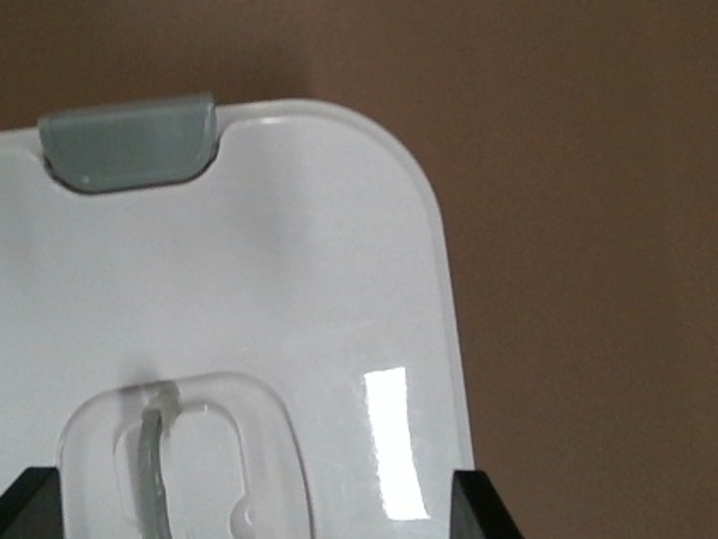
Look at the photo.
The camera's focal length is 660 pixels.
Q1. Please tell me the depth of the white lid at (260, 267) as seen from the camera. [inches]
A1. about 10.0 inches

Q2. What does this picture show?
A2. A close view of a shiny white plastic lid or panel with a rounded corner, a grey clip on its edge and a recessed area holding a grey strip, against a plain brown surface, with dark gripper fingertips at the bottom.

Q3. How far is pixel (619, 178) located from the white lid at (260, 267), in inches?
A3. about 11.8 inches

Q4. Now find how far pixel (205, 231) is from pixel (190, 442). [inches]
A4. about 3.2 inches

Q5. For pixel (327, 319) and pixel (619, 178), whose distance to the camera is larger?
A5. pixel (619, 178)

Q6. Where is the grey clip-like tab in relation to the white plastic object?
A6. On its top edge

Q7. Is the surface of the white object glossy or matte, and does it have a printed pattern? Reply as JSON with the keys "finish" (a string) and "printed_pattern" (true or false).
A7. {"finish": "glossy", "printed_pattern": false}

